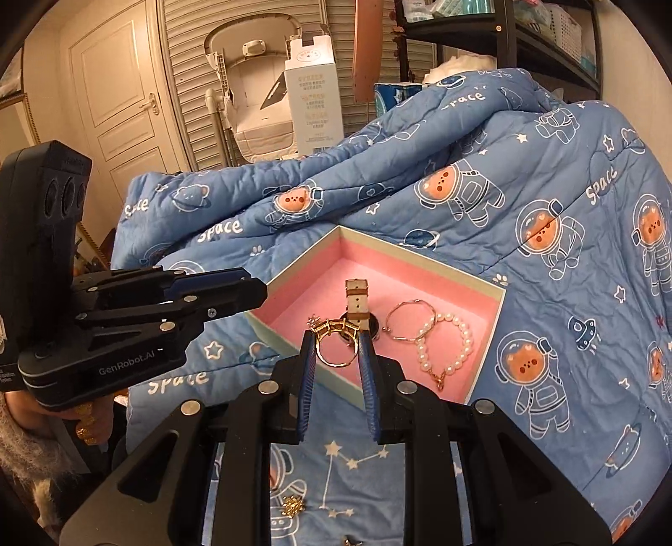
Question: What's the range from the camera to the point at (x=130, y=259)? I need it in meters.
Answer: About 0.31 m.

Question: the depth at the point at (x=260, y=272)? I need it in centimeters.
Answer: The depth is 31 cm.

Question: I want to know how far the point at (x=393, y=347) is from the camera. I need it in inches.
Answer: It's about 9 in away.

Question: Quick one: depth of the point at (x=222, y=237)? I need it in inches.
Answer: I'd estimate 13 in.

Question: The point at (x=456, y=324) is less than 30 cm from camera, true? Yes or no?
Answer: yes

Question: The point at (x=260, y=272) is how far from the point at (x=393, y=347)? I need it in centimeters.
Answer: Close to 18 cm.

